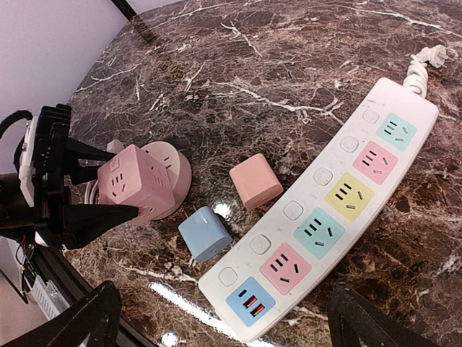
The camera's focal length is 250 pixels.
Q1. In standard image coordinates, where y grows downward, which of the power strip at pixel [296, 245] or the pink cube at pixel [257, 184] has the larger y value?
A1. the power strip

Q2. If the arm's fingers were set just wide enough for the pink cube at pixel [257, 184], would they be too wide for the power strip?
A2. no

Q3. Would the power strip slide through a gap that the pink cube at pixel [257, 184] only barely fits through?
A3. no

